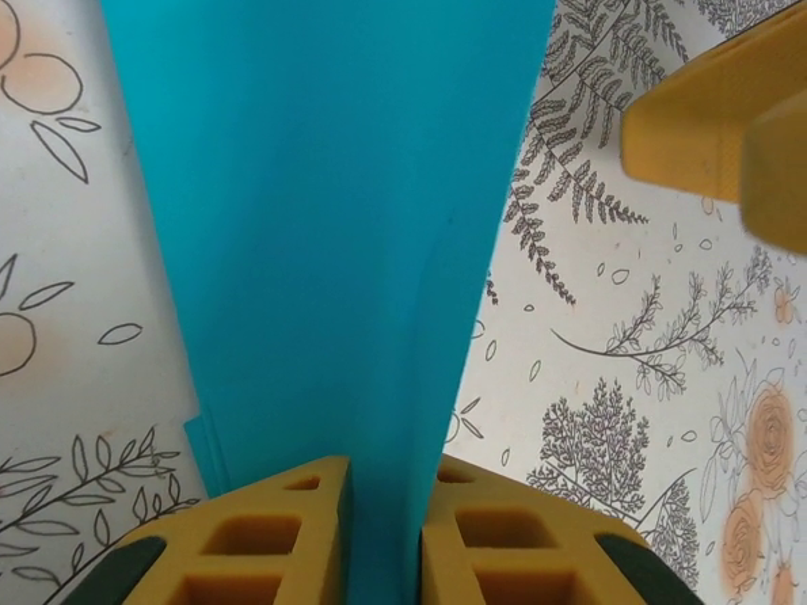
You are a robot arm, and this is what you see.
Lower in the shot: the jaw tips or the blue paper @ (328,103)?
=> The jaw tips.
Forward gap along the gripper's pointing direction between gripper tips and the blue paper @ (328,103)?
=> 28mm.
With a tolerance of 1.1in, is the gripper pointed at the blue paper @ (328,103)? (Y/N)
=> N.
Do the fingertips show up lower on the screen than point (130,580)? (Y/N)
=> N.
